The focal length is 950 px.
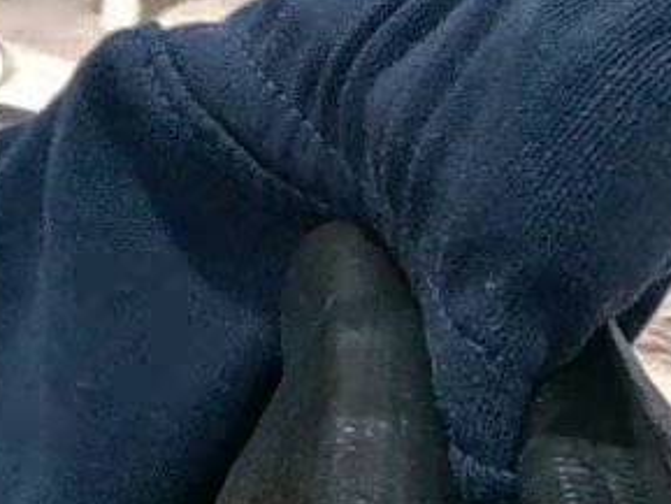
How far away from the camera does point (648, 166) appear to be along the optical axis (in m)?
0.063

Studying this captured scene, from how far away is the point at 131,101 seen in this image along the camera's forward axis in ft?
0.372

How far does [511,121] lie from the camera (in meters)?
0.065

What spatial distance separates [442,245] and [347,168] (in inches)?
1.03

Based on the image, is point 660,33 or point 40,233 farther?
point 40,233

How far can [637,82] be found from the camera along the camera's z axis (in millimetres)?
62

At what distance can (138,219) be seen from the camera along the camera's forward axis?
4.38 inches

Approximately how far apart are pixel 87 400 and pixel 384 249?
4.1 centimetres

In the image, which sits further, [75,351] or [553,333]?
[75,351]

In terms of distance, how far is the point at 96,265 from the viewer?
0.110 m

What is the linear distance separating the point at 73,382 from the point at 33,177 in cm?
3.2

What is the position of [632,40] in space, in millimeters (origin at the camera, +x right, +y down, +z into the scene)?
(20, -14, 63)

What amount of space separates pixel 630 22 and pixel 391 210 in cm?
2.5

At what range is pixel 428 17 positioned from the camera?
83mm

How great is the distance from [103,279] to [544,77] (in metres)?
0.063

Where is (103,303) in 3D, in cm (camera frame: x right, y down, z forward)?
(-2.6, 0.6, 10.8)

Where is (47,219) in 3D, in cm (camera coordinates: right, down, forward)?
(-3.4, -0.4, 11.4)

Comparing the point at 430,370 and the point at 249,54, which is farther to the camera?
the point at 249,54

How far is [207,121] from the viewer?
0.352 ft

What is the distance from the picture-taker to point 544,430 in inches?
2.42
